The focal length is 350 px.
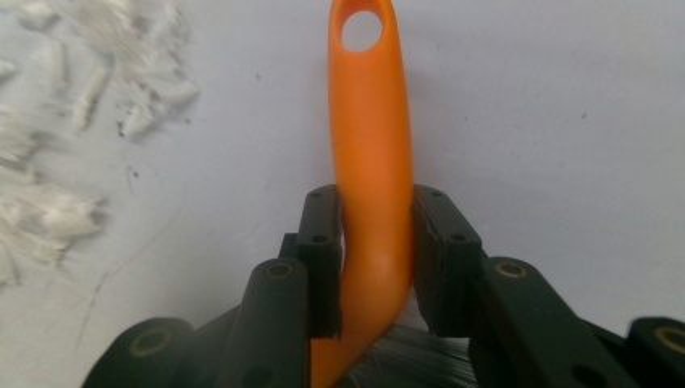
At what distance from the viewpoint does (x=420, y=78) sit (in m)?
0.151

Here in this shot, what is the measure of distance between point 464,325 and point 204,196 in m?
0.107

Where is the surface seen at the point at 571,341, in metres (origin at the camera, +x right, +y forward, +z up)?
(0.033, 0.050, -0.021)

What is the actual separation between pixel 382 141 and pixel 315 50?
0.094 m

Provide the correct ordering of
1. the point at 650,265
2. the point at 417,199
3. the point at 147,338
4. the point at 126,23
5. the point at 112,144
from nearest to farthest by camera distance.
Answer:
the point at 147,338, the point at 417,199, the point at 650,265, the point at 112,144, the point at 126,23

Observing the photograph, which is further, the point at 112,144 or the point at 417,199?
the point at 112,144

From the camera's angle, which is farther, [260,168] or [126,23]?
[126,23]

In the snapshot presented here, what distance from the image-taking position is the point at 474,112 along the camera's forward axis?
0.473 ft

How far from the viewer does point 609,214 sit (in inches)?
4.99

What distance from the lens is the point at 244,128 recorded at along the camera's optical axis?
0.148 m

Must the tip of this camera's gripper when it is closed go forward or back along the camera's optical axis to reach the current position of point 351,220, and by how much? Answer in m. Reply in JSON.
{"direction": "back", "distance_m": 0.026}

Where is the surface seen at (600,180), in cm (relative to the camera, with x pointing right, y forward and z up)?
(9.7, 13.1, 0.5)

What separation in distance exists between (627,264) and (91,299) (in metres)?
0.191

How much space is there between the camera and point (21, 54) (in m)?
0.170

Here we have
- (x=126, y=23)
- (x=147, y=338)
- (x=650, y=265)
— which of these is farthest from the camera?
(x=126, y=23)

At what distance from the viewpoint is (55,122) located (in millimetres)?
155

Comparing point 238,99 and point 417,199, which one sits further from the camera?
point 238,99

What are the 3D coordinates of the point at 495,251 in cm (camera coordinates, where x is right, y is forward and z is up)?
(5.5, 12.5, -2.1)

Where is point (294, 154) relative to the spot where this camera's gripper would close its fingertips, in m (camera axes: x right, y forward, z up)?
(-0.028, 0.030, 0.022)

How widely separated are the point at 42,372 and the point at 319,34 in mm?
169

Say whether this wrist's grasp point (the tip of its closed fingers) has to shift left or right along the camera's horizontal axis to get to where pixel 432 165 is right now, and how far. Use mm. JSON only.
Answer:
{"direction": "right", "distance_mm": 26}

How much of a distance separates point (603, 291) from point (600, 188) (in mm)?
38

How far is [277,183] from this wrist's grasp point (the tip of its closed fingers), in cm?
4.5

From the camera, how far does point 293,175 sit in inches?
5.49

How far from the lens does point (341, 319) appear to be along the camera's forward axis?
0.247 feet

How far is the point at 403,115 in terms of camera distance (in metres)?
0.089
